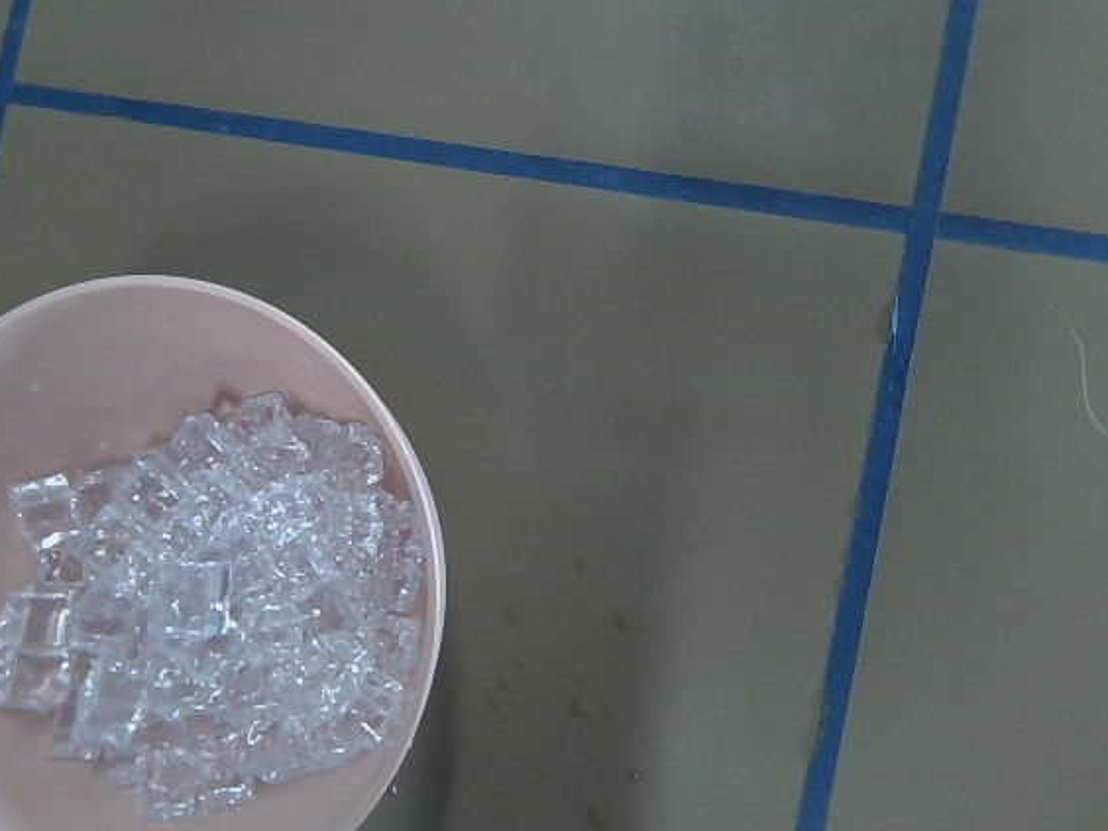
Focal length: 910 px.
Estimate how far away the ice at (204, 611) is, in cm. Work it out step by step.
Physical size ≈ 13.0 cm
Endpoints: (144, 452), (270, 783)
Size in pixels = √((270 - 144)² + (783 - 452)²) = 354 px
Depth = focal length × physical size / size in pixels = 910 × 13.0 / 354 = 33.4 cm
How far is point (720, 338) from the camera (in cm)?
35.4
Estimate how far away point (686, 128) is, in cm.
36.2
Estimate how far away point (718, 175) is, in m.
0.36
